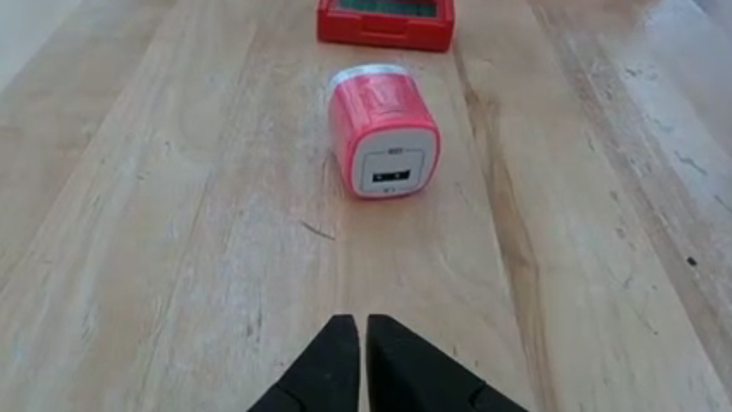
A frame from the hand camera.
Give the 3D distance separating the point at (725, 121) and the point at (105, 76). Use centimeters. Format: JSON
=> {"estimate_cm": 25.4}
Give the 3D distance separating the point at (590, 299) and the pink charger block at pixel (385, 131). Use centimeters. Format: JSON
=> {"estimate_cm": 7.4}
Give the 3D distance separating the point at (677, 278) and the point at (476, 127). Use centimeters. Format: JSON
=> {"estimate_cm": 8.6}
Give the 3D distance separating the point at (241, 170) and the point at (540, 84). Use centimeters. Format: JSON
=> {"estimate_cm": 13.7}
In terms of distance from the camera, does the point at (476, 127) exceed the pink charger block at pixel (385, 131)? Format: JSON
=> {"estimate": true}
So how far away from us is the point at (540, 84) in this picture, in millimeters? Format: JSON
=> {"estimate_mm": 250}
